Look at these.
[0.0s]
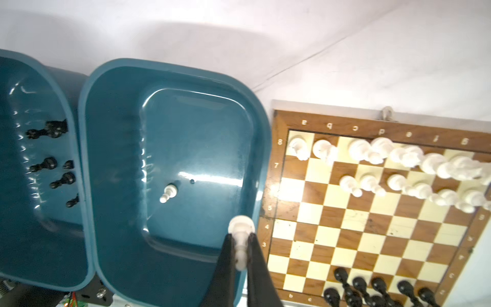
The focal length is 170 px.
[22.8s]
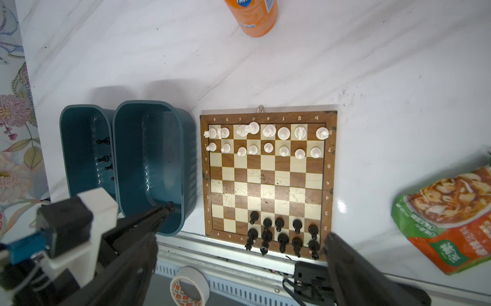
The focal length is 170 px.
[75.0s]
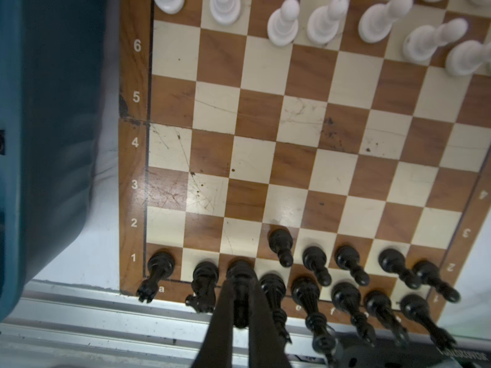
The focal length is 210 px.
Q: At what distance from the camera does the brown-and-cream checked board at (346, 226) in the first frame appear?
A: 20.0cm.
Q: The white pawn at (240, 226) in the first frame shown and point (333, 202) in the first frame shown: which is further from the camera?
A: Point (333, 202) in the first frame shown.
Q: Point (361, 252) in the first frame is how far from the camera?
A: 20.6cm.
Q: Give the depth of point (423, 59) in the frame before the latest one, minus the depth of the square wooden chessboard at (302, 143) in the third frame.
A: 10.9cm.
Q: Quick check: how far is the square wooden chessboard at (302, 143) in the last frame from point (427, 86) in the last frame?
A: 7.5cm.
